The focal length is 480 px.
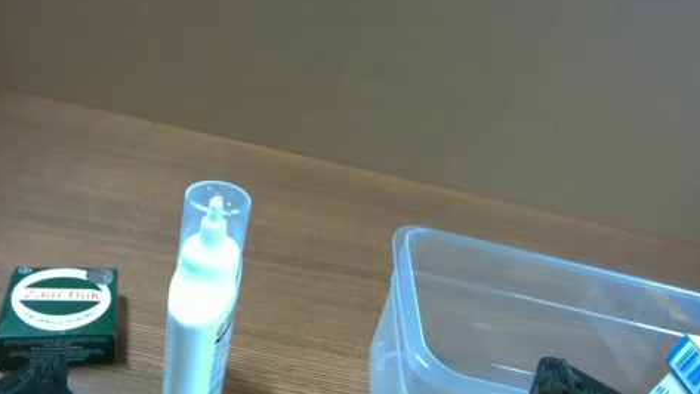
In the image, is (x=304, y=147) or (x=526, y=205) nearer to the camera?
(x=304, y=147)

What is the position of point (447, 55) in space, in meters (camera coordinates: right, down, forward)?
(0.108, -0.159, 0.558)

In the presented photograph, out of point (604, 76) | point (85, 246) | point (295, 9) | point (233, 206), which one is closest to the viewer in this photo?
point (233, 206)

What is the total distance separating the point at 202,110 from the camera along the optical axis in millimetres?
582

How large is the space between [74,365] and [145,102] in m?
0.389

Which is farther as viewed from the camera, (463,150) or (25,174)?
(463,150)

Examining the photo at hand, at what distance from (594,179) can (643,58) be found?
151 mm

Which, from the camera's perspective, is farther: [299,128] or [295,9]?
[299,128]

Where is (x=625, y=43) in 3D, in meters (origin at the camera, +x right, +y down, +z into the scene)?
(0.298, -0.167, 0.557)

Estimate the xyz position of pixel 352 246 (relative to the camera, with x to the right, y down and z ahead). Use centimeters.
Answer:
(0.2, 4.7, 45.8)

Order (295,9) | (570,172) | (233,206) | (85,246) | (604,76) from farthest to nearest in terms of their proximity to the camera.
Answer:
1. (570,172)
2. (604,76)
3. (295,9)
4. (85,246)
5. (233,206)

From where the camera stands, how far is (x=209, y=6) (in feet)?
1.723

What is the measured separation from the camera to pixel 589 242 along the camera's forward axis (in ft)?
1.990

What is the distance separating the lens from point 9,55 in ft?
1.780

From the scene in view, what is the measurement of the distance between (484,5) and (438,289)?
34.5 centimetres

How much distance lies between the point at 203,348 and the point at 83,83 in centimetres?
48.5

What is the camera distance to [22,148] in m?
0.458

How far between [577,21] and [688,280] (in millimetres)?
320

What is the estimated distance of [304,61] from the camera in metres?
0.557

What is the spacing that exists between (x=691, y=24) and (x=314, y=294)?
1.632ft

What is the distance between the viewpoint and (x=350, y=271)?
0.422m

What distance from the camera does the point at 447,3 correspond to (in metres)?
0.532

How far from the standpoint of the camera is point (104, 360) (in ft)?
0.887
